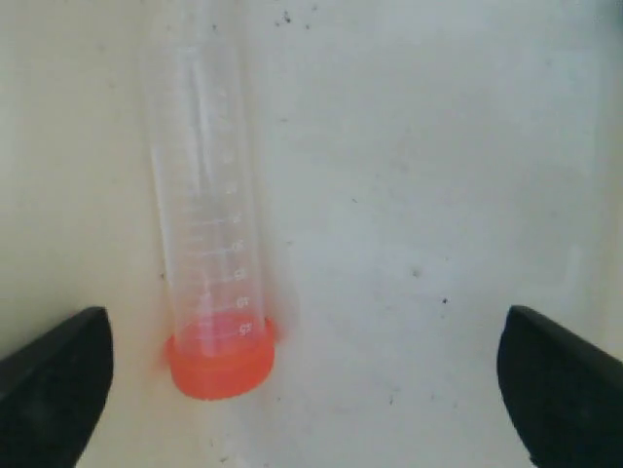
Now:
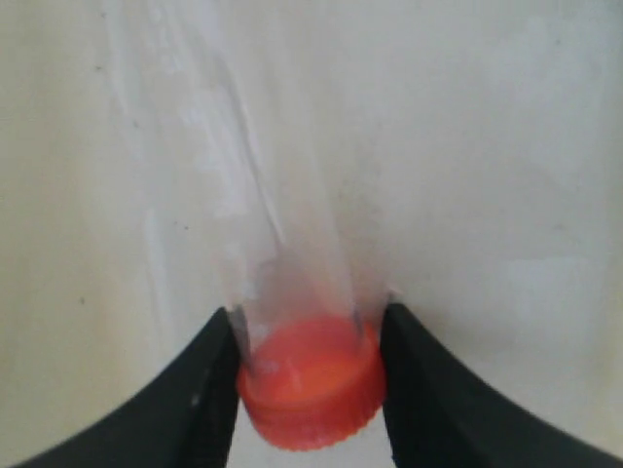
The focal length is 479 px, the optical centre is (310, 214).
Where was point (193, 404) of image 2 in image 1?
on the gripper
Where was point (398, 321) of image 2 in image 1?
on the gripper
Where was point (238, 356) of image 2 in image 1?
on the gripper
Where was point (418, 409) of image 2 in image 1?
on the gripper
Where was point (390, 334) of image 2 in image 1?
on the gripper
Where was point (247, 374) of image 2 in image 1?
moved
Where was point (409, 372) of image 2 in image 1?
on the gripper
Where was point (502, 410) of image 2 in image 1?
on the gripper
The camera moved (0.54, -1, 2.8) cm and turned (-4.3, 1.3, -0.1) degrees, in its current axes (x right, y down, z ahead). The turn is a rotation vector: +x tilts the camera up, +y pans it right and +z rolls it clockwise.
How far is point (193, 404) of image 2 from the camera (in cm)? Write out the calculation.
Match in image 1: it moves with the camera, so can't triangulate
Estimated depth ≈ 7.7 cm
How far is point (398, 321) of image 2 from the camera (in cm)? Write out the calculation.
Match in image 1: it moves with the camera, so can't triangulate
Estimated depth ≈ 10.6 cm
